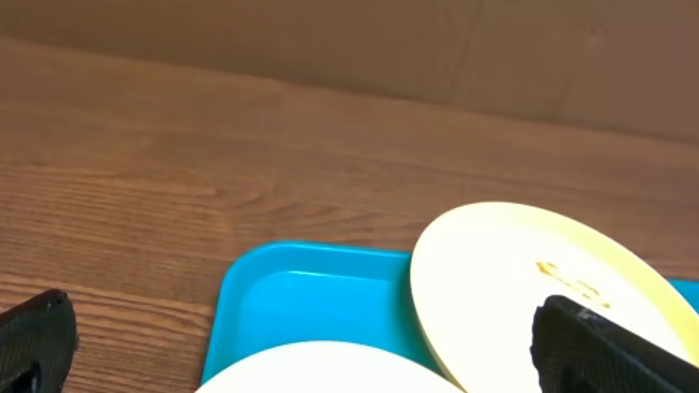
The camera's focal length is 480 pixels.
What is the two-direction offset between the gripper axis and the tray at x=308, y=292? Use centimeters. 0.2 to the right, 15.1 down
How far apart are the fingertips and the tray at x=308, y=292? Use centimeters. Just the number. 22.7
